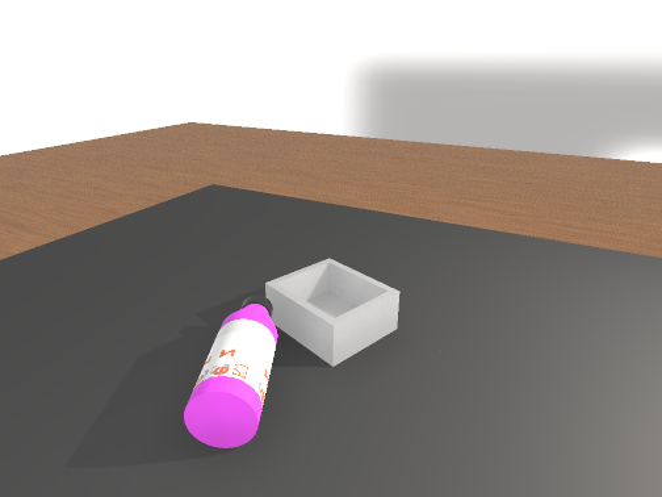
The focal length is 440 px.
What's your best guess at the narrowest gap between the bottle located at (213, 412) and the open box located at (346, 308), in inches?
0.2
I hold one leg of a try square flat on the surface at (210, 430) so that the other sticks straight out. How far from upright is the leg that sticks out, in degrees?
90
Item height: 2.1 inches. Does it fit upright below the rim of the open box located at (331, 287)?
no
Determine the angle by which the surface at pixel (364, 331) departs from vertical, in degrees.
0
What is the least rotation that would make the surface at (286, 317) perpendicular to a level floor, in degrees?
0
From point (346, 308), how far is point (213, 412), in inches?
7.8
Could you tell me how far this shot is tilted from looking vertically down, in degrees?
66
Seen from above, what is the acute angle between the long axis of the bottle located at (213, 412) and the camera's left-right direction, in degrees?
89
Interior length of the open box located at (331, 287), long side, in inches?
3.4
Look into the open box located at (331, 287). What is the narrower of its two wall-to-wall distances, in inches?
2.8
